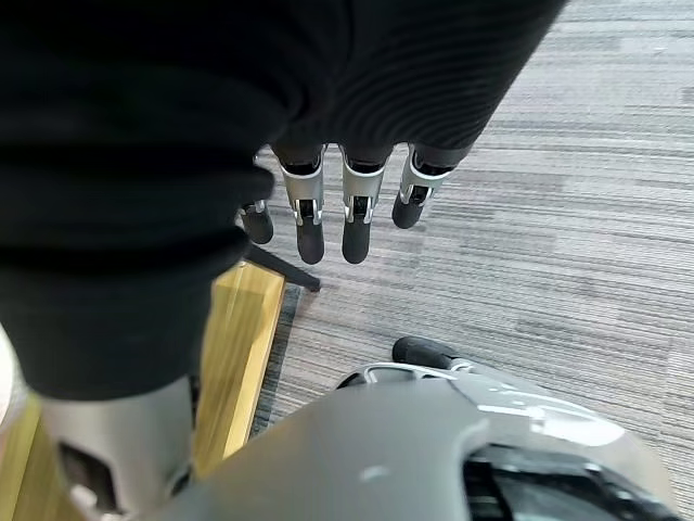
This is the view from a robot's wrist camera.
point (596, 269) camera depth (centimetres): 50
nearer of point (433, 444) and point (648, 354): point (433, 444)
distance camera to point (482, 319) (centimetres): 54
point (471, 47) z-depth (centimetres): 5
point (635, 369) range from camera (centimetres): 46
